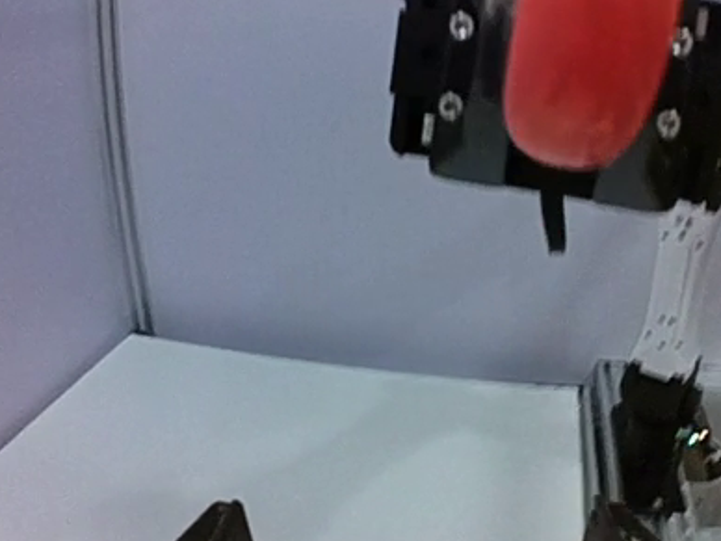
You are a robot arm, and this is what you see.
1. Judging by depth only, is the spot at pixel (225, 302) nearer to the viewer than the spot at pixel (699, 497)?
nope
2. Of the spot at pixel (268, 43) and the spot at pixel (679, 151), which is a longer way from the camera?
spot at pixel (268, 43)
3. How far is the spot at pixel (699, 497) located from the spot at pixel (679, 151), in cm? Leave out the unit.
61.1
